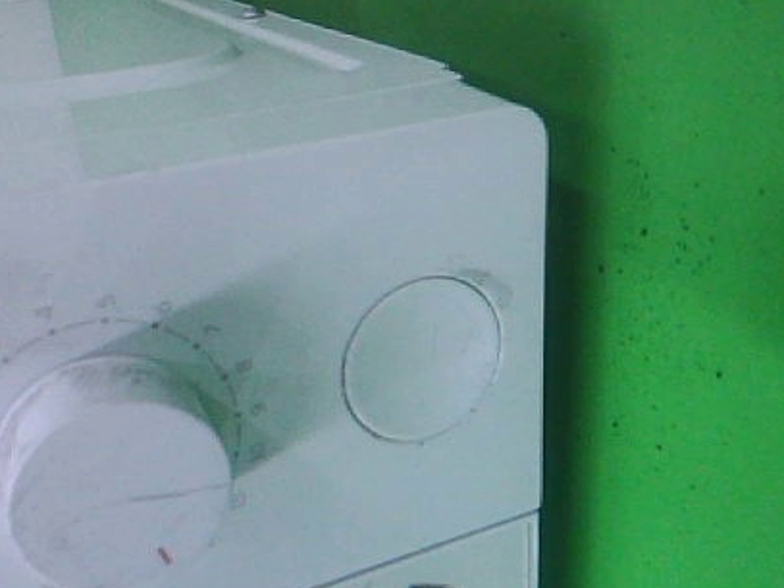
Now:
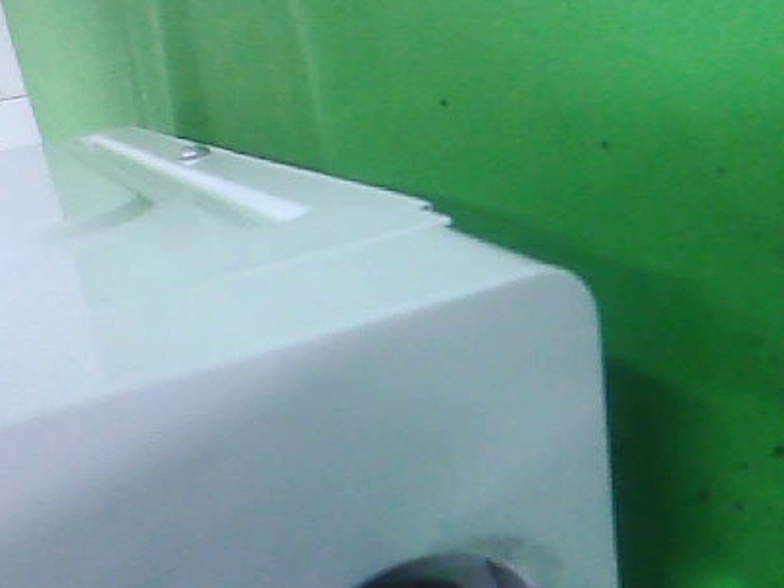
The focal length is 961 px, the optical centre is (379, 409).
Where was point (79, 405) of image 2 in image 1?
[264, 156]
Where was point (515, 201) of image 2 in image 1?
[502, 69]
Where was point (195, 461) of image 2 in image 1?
[320, 196]
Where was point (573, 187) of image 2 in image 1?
[541, 63]
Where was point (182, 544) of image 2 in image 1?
[307, 244]
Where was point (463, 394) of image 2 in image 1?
[467, 177]
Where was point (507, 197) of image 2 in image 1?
[497, 66]
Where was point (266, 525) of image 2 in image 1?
[352, 240]
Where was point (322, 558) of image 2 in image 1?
[380, 264]
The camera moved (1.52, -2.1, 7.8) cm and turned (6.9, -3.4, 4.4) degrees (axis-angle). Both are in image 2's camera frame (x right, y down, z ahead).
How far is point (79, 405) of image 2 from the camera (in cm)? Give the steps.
Match in image 1: (264, 156)
Lens distortion: small
Corrected for the turn = (264, 156) rotated by (-6.9, 3.4, -4.4) degrees = (309, 285)
Shift in x = 309 − 79 = 230 px
Pixels from centre = 309 − 379 = -70 px
Depth = (focal length × move right − pixels from centre × move ahead) / shift = (961 × 1.52 − (-70) × 7.8) / 230 = (1460.72 − (-546)) / 230 = 2006.72 / 230 = 8.7 cm
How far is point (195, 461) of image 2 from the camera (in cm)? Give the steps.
Match in image 1: (320, 196)
Lens distortion: small
Corrected for the turn = (320, 196) rotated by (-6.9, 3.4, -4.4) degrees = (366, 318)
Shift in x = 366 − 195 = 171 px
Pixels from centre = 366 − 379 = -13 px
Depth = (focal length × move right − pixels from centre × move ahead) / shift = (961 × 1.52 − (-13) × 7.8) / 171 = (1460.72 − (-101.4)) / 171 = 1562.12 / 171 = 9.1 cm
